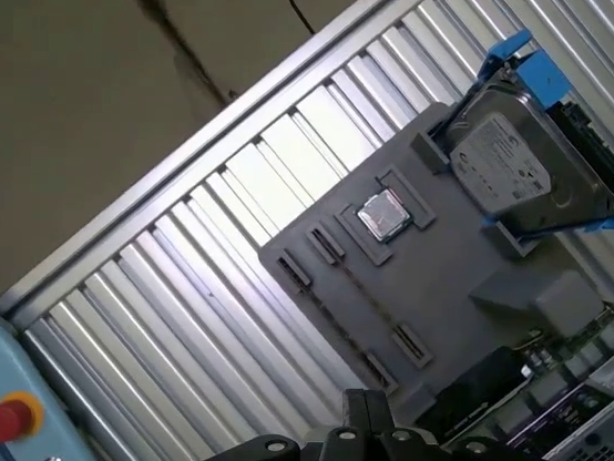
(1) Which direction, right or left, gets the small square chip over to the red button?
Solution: left
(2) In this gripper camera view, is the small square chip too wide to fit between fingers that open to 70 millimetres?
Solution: no
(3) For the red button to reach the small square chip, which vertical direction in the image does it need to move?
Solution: up
